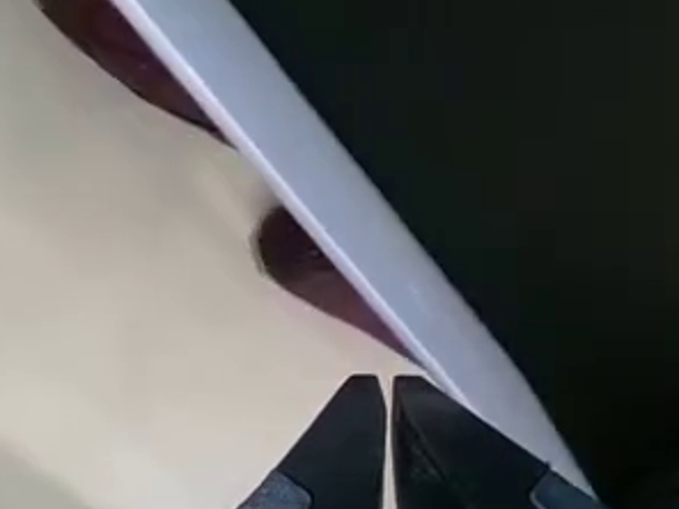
depth to the spot at pixel 599,189 (inches): 7.4
the spot at pixel 212,409 camera range (inches): 8.7
the spot at pixel 264,331 distance from lens (inches): 8.2
camera-to-spot at pixel 503,390 distance (inches): 7.6
true distance the spot at pixel 136,301 to the spot at pixel 599,189 (inches): 5.0
measured depth of the spot at pixel 599,319 (inches): 8.2
distance the spot at pixel 212,409 to the spot at pixel 264,331 (inches): 1.3
